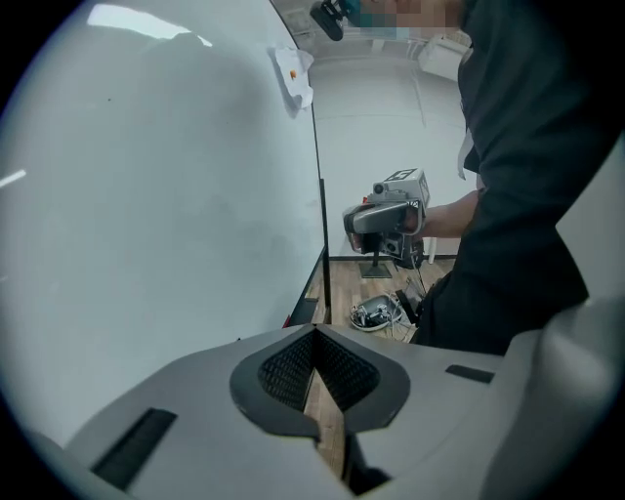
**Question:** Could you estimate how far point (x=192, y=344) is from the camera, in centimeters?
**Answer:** 10.2 cm

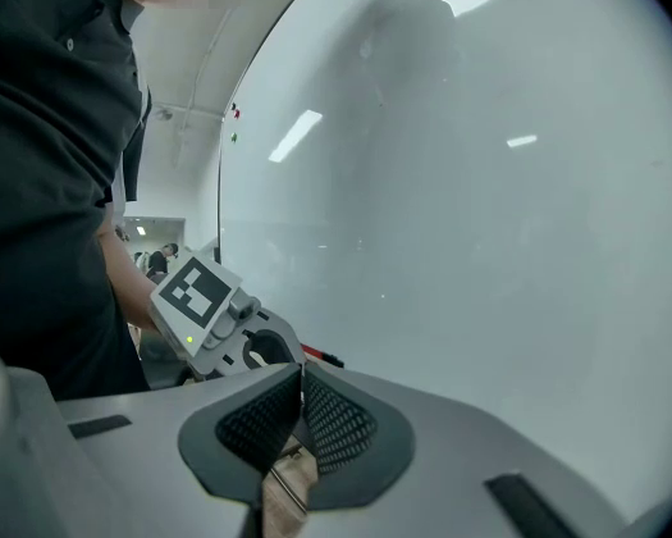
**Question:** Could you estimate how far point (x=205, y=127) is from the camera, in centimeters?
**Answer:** 184.9 cm

